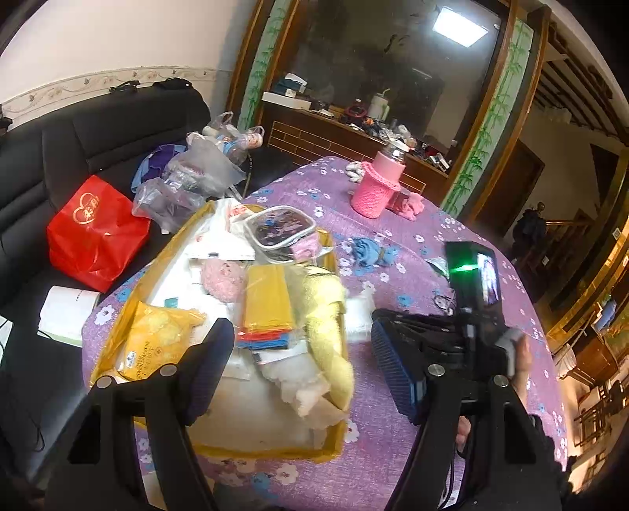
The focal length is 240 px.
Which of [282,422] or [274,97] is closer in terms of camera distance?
[282,422]

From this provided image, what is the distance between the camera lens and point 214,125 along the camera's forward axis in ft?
3.42

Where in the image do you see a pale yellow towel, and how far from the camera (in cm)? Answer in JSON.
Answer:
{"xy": [330, 322], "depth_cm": 18.7}

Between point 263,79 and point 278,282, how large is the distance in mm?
1501

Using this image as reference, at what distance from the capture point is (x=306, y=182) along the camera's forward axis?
1.754 ft

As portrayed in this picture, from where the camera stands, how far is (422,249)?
481mm

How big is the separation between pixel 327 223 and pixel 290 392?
0.31m

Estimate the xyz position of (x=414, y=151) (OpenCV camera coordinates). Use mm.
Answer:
(617, -585, 1142)

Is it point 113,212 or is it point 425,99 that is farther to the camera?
point 425,99

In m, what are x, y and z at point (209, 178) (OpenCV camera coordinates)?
(-0.371, -0.316, 0.874)

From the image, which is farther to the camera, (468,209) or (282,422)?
(468,209)

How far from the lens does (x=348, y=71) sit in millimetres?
1095

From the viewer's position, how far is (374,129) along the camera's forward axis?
1.12 meters

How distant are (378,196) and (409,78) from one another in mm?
1134

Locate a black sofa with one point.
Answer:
(59,157)

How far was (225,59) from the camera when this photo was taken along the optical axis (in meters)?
1.08

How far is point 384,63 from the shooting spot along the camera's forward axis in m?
1.00

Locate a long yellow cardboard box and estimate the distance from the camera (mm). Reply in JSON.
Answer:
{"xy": [251, 451], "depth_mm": 127}

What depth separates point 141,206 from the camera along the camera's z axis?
546mm

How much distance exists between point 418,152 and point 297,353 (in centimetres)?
133.9

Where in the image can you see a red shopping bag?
[94,232]
